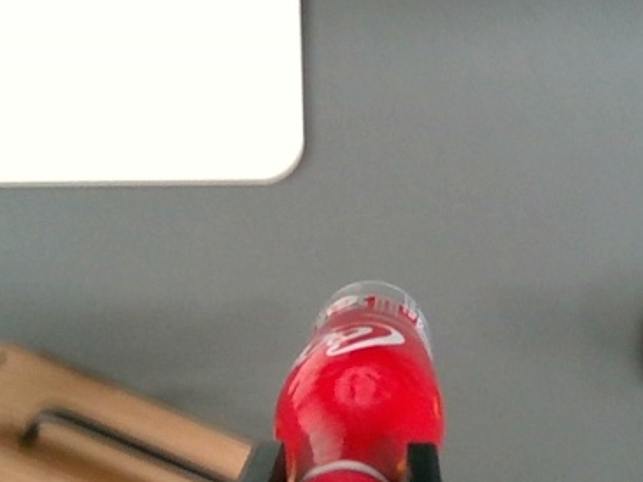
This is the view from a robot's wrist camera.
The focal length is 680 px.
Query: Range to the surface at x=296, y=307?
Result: ~57.4 centimetres
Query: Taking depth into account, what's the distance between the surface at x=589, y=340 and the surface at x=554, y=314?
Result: ~4.1 centimetres
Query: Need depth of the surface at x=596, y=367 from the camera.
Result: ~57.9 centimetres
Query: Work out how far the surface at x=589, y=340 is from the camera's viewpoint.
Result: ~57.4 centimetres
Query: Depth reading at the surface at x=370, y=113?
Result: ~54.2 centimetres
